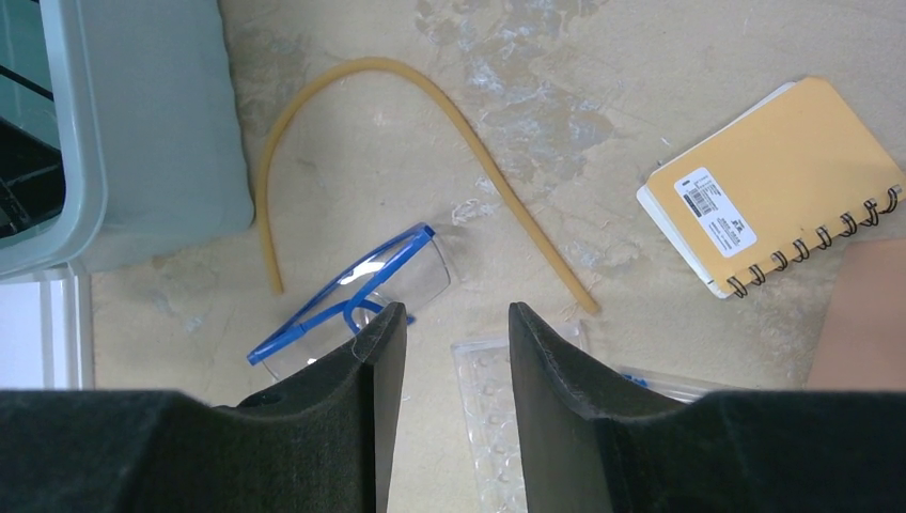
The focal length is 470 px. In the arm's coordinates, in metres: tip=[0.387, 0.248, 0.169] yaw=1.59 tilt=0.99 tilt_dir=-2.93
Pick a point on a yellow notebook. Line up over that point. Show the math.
Yellow notebook: at (791, 181)
Spot straight below the gripper: (528, 302)
Error right in the image: about 0.144 m
Error up in the image: about 0.066 m
Image right, in the arm's axes = (cos(yaw), sin(yaw)) = (cos(1.59), sin(1.59)) = (-0.019, 1.000)
Image up, in the arm's axes = (-sin(yaw), cos(yaw)) = (-1.000, -0.019)
Move = error right * image right + error up * image up = 0.144 * (-0.019, 1.000) + 0.066 * (-1.000, -0.019) = (-0.069, 0.143) m
Target = tip + move = (0.387, 0.248) + (-0.069, 0.143) = (0.318, 0.391) m
Length of the move = sqrt((-0.069)^2 + 0.143^2) = 0.159 m
Lined up before the move (within 0.02 m)? 0.159 >= 0.02, so no
